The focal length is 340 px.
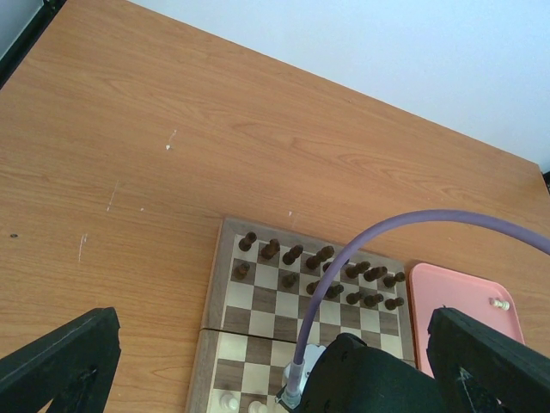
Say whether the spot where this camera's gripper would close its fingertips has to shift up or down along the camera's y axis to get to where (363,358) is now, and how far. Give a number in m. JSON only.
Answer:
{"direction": "down", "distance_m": 0.041}

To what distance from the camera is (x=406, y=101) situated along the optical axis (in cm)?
73.4

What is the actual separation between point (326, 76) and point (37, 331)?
64.2 cm

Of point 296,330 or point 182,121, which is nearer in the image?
point 296,330

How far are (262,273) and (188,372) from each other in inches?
5.53

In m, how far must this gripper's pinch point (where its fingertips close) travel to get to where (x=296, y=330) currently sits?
0.337

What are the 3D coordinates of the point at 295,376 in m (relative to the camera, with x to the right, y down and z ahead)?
(0.018, 0.126, 0.251)

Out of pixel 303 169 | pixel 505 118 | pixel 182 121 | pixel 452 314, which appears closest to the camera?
pixel 452 314

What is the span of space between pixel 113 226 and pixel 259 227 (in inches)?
7.23

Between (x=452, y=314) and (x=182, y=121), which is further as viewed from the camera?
(x=182, y=121)

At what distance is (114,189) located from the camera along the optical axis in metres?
0.432

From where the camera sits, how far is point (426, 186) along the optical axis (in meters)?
0.663

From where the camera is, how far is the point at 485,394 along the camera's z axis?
0.256ft

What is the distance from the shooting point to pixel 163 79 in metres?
0.543

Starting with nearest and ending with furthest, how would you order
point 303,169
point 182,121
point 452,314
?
point 452,314
point 182,121
point 303,169

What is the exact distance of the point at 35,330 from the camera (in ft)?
1.107

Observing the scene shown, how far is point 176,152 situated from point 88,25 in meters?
0.271

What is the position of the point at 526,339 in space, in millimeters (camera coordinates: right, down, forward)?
(441, 227, 576)

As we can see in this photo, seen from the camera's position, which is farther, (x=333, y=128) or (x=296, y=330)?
(x=333, y=128)

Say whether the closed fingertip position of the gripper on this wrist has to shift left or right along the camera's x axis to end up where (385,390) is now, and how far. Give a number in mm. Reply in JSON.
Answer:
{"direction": "right", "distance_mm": 52}

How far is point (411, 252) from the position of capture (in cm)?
56.8

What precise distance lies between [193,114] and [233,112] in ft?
0.225

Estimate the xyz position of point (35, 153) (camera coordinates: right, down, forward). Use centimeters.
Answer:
(-29.6, -6.9, 41.7)

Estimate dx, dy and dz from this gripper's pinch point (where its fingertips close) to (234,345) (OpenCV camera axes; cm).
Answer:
(-4.3, 12.0, 28.2)

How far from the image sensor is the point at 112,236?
406 mm

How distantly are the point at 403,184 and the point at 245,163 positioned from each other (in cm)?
31.4

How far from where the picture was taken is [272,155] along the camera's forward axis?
0.555 meters
